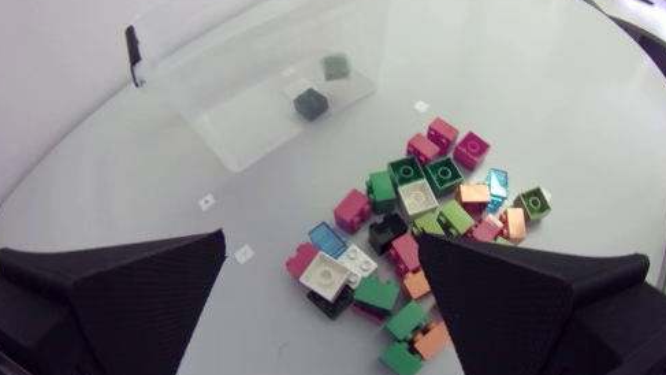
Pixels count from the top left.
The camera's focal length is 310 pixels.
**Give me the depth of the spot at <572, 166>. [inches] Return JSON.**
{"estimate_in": 12.3}

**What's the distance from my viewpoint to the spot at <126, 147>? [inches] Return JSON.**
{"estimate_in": 16.1}

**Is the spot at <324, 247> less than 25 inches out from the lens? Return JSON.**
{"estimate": true}

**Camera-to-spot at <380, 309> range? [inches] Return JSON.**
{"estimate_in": 9.0}

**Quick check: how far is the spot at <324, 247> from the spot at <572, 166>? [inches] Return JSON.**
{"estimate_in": 12.9}

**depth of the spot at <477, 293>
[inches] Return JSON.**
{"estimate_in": 2.8}

